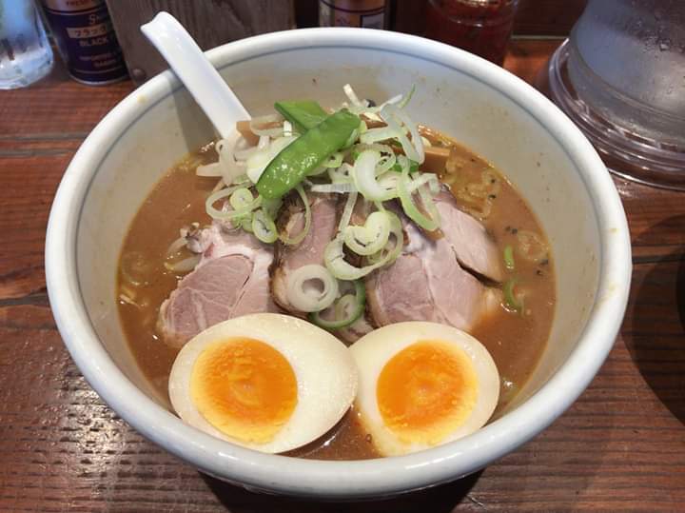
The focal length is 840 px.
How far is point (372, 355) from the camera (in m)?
0.29
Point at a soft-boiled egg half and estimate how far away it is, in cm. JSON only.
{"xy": [263, 382], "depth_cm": 27.5}
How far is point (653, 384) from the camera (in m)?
0.32
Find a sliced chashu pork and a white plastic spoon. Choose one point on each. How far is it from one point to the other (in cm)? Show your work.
Sliced chashu pork: pixel (438, 275), depth: about 31.3 cm
White plastic spoon: pixel (196, 72), depth: about 32.5 cm
Difference across the image: about 12.1 cm
Depth difference = 32.5 - 31.3 = 1.2 cm
Total distance = sqrt(difference across the image^2 + depth difference^2) = sqrt(12.1^2 + 1.2^2) = 12.2 cm
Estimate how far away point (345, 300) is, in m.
0.31
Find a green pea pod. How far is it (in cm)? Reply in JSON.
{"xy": [306, 154], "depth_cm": 29.8}
